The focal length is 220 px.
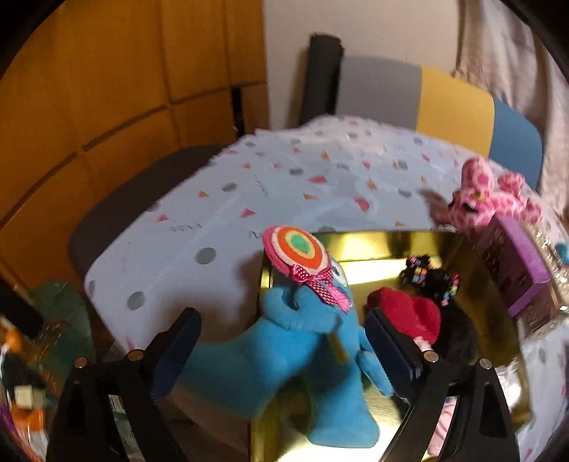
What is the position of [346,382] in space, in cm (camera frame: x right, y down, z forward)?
(4.6, 9.6, 13.0)

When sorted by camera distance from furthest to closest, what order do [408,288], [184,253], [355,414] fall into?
[184,253]
[408,288]
[355,414]

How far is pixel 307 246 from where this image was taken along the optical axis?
0.172 meters

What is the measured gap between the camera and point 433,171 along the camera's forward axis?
45.8 cm

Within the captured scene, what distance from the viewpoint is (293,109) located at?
1.169 meters

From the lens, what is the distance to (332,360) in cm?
13.3

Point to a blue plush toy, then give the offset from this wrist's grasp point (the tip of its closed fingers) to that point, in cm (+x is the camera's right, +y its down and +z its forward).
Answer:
(284,362), offset (0.2, 3.6, -0.7)

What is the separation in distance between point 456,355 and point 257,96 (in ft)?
4.517

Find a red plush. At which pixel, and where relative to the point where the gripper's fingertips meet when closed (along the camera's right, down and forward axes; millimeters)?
(408, 316), offset (122, 30, 48)

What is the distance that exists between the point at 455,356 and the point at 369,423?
123mm

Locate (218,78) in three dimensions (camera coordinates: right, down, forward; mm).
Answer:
(-293, -784, 746)

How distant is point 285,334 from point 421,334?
0.479 feet

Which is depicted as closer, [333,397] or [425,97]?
[333,397]

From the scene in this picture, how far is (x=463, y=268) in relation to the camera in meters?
0.230

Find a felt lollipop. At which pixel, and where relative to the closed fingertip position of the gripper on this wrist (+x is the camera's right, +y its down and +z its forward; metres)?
[297, 254], offset (0.011, -0.030, 0.027)

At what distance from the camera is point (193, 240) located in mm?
320

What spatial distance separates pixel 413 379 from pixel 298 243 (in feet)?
0.410

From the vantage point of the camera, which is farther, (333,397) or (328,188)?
(328,188)

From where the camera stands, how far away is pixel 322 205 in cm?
35.7

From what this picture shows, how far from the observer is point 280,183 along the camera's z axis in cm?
41.5

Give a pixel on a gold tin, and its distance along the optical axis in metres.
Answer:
(373, 242), 0.252 metres
